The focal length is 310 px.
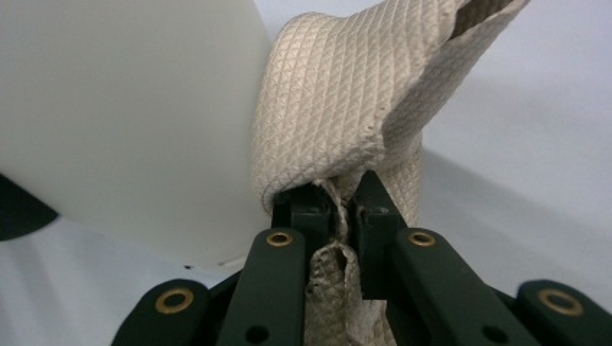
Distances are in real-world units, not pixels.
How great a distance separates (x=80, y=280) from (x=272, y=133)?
144 millimetres

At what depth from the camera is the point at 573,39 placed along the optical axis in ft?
0.466

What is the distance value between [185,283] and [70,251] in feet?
0.505

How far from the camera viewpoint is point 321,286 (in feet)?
0.259

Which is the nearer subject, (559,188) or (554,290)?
(554,290)

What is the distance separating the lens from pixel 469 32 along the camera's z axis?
0.237ft

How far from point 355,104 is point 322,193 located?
2.6cm

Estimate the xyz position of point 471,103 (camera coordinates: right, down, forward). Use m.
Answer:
(0.075, -0.032, 0.141)

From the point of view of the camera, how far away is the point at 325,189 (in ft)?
0.282

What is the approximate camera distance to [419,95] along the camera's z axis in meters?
0.084

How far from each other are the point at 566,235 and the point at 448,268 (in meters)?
0.076

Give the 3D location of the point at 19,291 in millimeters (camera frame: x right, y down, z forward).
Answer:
(-153, 64, 167)

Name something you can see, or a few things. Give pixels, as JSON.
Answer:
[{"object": "white cup", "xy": [130, 108]}]

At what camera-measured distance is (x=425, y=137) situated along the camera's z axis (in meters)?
0.140

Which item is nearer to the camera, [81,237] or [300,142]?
[300,142]

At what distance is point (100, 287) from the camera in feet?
0.507

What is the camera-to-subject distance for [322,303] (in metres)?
0.079

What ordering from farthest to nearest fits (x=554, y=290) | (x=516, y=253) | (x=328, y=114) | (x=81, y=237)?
1. (x=81, y=237)
2. (x=516, y=253)
3. (x=328, y=114)
4. (x=554, y=290)
